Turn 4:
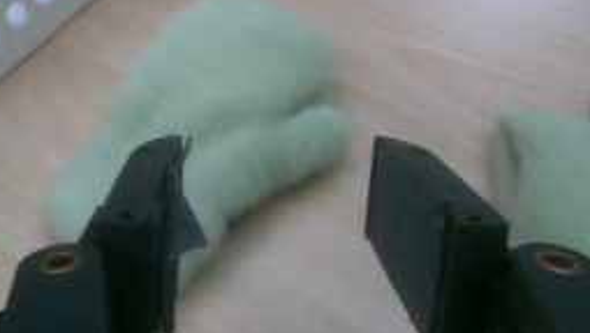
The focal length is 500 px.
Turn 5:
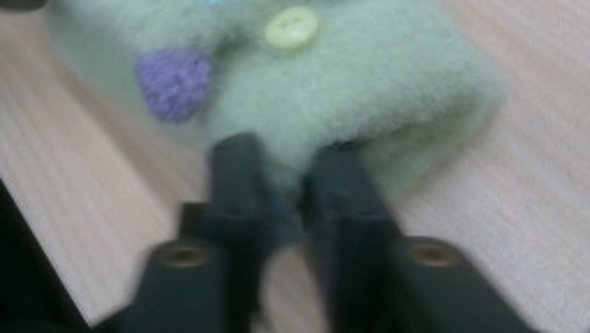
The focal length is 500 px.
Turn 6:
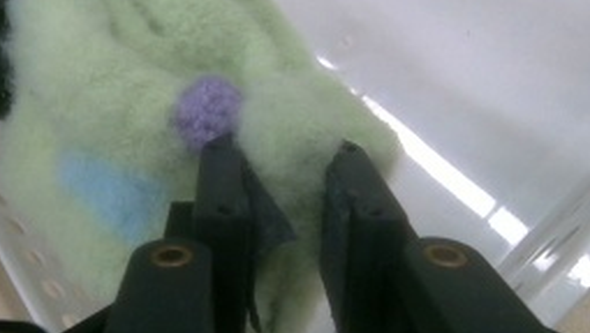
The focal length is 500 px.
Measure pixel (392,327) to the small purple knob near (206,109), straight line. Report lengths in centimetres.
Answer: 4.9 cm
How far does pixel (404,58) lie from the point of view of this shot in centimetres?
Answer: 19.6 cm
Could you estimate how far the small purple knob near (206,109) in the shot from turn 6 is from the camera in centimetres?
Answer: 9.4 cm
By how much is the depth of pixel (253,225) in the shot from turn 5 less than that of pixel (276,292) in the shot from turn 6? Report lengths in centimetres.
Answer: 2.5 cm
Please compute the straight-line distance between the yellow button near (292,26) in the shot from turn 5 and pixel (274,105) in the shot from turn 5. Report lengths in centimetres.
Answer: 2.8 cm
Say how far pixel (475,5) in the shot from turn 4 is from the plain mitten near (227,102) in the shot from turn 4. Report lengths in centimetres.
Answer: 11.7 cm
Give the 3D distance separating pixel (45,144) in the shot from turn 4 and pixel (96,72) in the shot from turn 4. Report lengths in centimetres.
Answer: 3.8 cm
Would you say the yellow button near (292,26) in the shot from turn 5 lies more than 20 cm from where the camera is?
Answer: no
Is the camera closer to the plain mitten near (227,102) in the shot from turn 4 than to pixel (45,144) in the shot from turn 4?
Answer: yes
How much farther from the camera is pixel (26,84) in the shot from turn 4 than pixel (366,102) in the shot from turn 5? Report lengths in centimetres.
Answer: 10.9 cm
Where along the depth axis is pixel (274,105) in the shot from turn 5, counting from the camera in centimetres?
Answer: 9.3 cm
